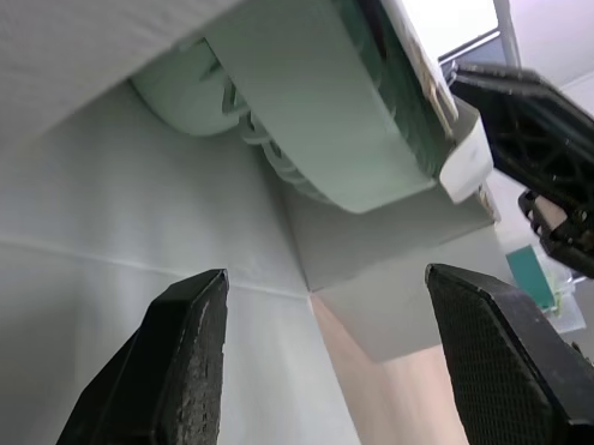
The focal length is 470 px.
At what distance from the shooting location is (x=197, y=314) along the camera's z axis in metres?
0.08

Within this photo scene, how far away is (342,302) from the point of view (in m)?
0.22

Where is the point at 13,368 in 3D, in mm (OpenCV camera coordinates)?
(-49, 25, 79)

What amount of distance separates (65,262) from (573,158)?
0.15 m

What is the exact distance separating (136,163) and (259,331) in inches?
2.62

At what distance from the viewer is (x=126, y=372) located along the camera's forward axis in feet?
0.22

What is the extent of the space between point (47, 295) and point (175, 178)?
0.06 meters

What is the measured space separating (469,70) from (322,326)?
121 millimetres

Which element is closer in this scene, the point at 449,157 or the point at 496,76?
the point at 449,157

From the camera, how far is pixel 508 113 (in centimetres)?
15.0

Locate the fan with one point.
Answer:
(317, 118)

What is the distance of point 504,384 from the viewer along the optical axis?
0.210 ft

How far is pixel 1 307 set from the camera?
3.24 inches

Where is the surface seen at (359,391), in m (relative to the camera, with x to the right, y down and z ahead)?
(0.030, 0.082, 0.224)

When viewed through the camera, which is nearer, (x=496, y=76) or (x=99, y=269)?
(x=99, y=269)

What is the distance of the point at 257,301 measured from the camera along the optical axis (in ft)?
0.53

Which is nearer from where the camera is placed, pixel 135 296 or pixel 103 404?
pixel 103 404

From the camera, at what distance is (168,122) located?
0.14m
